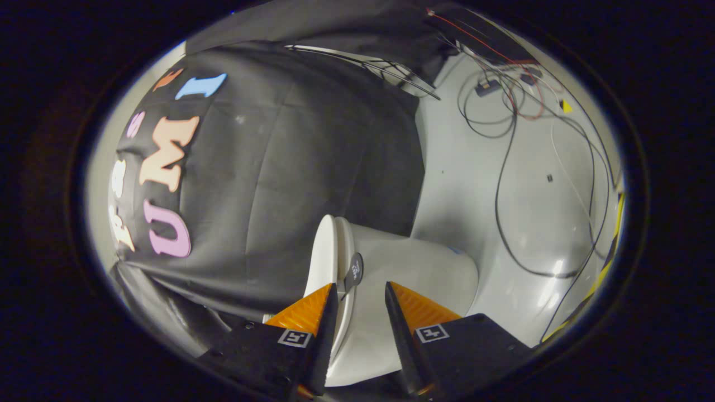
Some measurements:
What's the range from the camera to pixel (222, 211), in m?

It's 0.495 m away.

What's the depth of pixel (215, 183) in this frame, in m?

It's 0.471 m away.

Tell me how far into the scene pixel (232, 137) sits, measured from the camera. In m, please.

Pixel (232, 137) sits about 0.458 m away.

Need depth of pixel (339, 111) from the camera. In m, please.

About 0.556 m from the camera.

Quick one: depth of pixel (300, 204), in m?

Approximately 0.569 m.

